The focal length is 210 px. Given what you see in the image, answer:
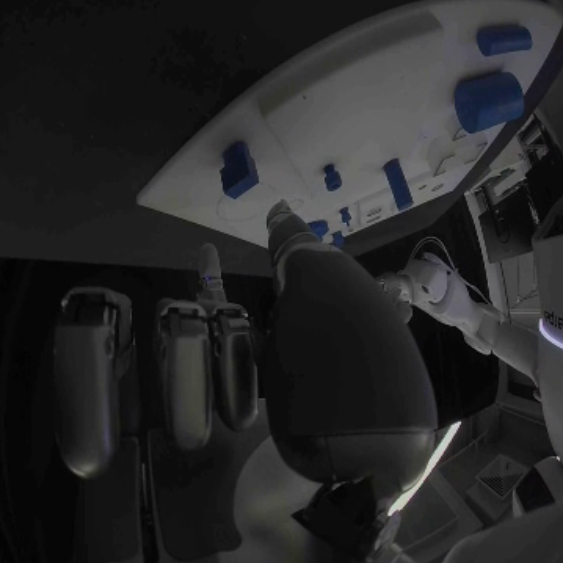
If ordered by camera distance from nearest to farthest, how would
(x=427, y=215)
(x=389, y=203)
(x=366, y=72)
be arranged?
1. (x=366, y=72)
2. (x=389, y=203)
3. (x=427, y=215)

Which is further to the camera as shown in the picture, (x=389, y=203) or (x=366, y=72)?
(x=389, y=203)

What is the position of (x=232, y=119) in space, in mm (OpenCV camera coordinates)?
(-27, -78, 110)

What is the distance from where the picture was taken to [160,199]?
14.9 centimetres

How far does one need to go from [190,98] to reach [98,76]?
5.2cm

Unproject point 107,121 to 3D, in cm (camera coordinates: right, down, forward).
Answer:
(-9.5, -7.3, 7.9)

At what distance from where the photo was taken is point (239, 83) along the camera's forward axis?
98mm

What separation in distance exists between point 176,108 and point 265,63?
0.180 ft

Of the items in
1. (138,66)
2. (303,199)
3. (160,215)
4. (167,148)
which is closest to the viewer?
(138,66)

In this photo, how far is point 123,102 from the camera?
0.250ft

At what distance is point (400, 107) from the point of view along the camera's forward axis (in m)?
0.116

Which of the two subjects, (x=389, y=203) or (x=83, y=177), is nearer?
(x=83, y=177)

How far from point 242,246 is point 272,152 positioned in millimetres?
185

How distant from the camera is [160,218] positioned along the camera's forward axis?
0.182m

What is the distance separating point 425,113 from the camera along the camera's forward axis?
12.6cm

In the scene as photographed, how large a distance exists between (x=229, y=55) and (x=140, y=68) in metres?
0.045

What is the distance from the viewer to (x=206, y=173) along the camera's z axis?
14.3 cm

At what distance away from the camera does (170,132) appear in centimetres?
10.8

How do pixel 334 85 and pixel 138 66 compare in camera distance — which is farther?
pixel 334 85

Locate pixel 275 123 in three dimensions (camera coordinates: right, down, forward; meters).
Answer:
(-0.002, -0.073, 0.109)

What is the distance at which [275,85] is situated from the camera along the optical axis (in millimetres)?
98

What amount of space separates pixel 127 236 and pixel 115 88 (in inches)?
5.71

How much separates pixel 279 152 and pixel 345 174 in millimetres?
68
